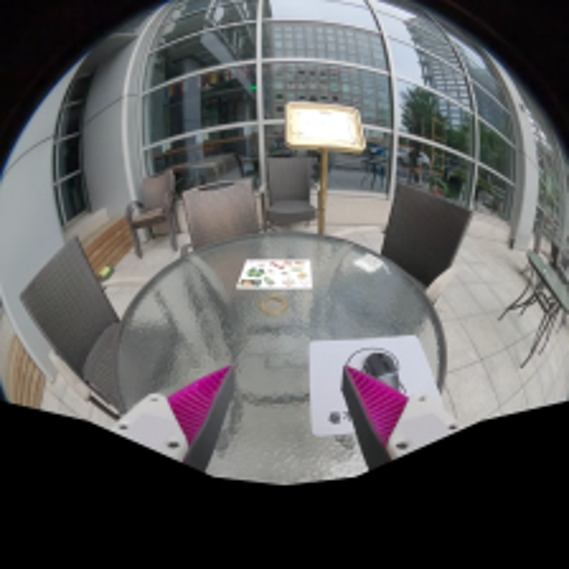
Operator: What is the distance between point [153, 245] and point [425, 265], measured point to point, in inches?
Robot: Straight line: 126.0 in.
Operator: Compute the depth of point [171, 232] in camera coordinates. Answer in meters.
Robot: The depth is 2.380 m.
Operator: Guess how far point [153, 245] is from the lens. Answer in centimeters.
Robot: 275.9 cm or so.
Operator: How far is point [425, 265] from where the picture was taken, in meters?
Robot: 1.104 m.
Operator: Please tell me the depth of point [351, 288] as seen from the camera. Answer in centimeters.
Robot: Maybe 61.8 cm.
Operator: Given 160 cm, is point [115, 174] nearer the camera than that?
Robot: No
